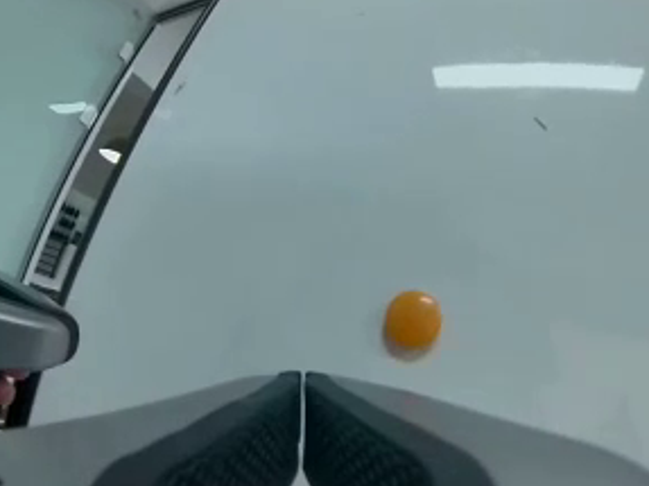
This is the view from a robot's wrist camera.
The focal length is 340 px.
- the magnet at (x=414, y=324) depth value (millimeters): 174
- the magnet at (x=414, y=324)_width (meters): 0.03
